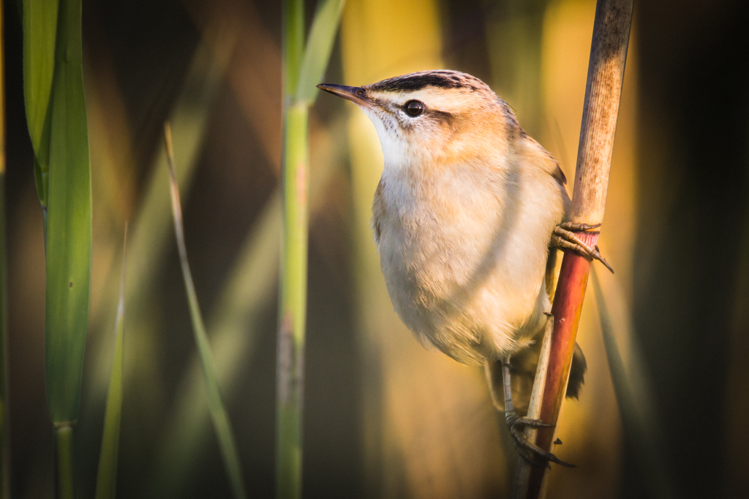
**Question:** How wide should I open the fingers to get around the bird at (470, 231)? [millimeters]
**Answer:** ~44 millimetres

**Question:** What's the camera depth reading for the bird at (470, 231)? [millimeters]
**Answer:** ~116 millimetres

